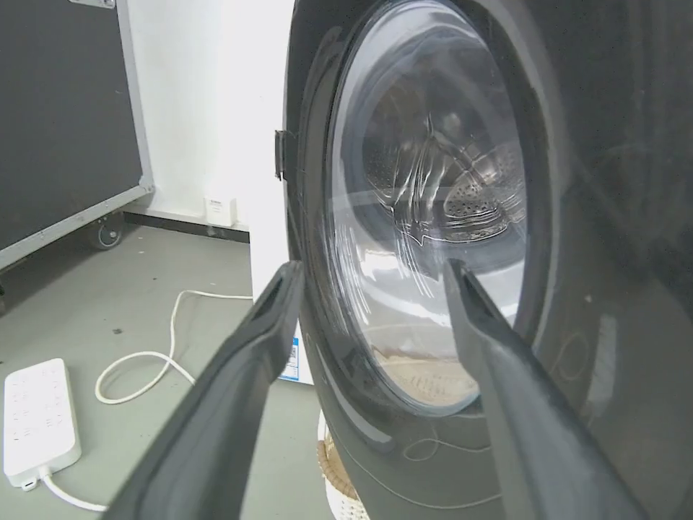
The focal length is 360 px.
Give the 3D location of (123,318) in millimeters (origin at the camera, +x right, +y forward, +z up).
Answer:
(-530, 894, -140)

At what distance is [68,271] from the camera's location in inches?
41.94

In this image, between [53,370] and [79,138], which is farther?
[79,138]

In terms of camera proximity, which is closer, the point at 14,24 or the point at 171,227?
the point at 14,24

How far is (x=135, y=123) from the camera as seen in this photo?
42.98 inches

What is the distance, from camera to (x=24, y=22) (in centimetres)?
72.5

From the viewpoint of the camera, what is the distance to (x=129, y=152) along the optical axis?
3.622 ft

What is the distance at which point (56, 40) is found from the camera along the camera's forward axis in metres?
0.80

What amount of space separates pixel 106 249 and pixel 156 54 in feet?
2.00

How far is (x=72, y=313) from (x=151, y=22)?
789 millimetres

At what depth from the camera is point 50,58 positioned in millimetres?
799

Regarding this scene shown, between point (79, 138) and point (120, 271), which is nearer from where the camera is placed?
point (79, 138)

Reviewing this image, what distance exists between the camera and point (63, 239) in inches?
47.80

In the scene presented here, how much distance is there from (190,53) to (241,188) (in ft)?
1.29

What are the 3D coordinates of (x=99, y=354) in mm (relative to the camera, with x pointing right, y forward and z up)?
(-523, 794, -200)

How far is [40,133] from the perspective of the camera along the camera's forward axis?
0.83m

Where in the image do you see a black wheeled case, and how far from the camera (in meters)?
(32, 122), 0.802 meters

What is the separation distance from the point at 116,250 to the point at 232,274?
16.09 inches
